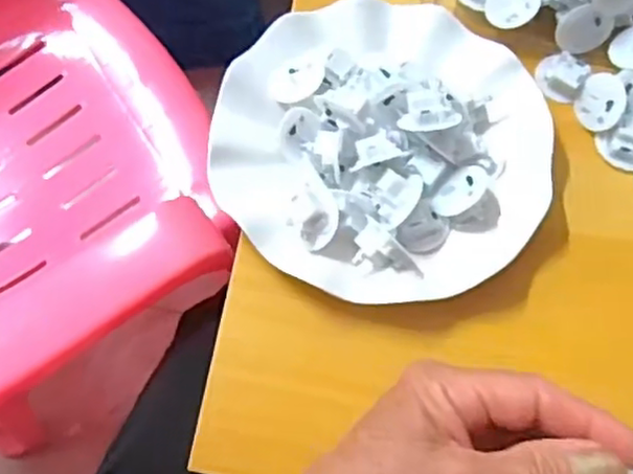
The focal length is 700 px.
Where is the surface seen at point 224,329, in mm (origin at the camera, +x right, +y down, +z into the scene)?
(-50, 47, 375)

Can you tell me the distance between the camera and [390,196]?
36.4cm

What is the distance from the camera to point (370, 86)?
1.298ft

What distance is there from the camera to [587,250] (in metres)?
0.41

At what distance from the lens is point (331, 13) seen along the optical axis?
0.42 meters

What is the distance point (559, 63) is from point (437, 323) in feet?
0.58

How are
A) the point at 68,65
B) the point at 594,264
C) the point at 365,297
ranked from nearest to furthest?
the point at 365,297, the point at 594,264, the point at 68,65

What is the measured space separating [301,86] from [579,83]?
164 mm

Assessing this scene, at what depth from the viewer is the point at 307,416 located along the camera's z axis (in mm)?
368

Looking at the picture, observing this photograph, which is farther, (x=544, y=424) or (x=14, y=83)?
(x=14, y=83)

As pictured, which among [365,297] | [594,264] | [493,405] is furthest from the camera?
[594,264]

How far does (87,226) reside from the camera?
2.233ft

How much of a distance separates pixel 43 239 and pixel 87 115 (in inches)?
5.18

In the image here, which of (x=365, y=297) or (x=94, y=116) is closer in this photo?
(x=365, y=297)

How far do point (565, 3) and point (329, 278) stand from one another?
22.0cm

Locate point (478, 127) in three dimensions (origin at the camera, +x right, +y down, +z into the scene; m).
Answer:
(0.092, -0.065, 0.412)

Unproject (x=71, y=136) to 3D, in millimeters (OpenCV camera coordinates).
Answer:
(-251, -103, 682)

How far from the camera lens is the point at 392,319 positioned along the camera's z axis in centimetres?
37.7

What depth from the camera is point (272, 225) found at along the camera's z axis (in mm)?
368

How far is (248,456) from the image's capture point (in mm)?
360

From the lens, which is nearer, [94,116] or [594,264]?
[594,264]

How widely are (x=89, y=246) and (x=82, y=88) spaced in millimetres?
161

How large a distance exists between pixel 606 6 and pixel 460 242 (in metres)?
0.17
